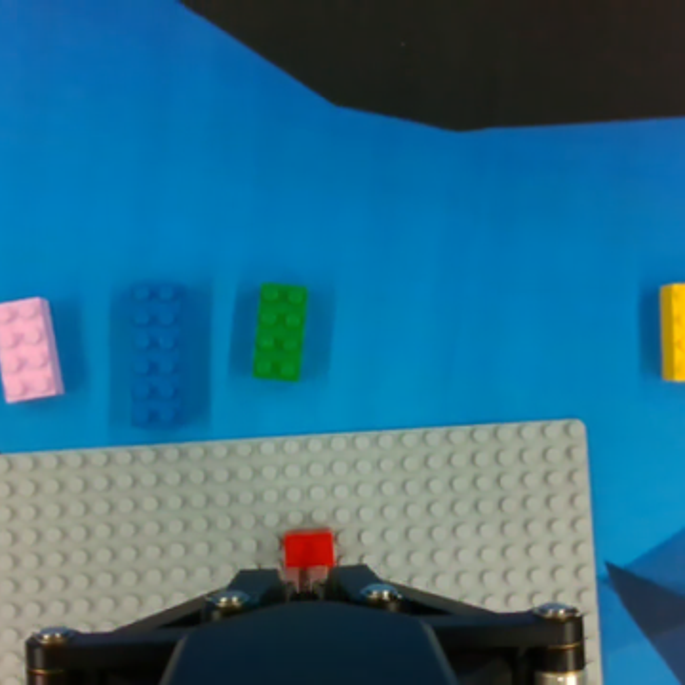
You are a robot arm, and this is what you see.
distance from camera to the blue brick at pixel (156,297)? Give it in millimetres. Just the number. 288
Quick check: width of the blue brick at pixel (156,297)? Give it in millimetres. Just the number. 16
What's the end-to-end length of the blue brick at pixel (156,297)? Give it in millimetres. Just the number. 48
